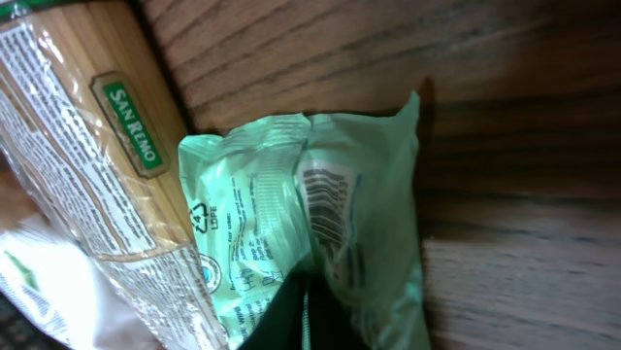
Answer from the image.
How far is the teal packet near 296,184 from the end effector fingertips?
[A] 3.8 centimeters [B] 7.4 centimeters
[A] 3.8 centimeters
